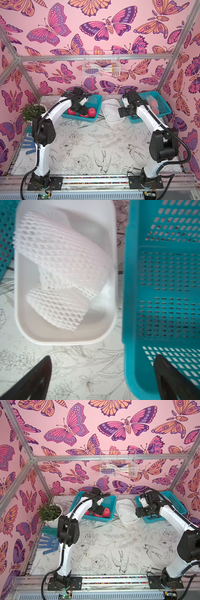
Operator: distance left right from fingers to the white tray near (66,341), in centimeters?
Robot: left: 5.7
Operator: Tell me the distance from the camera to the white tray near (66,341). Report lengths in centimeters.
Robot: 17.4
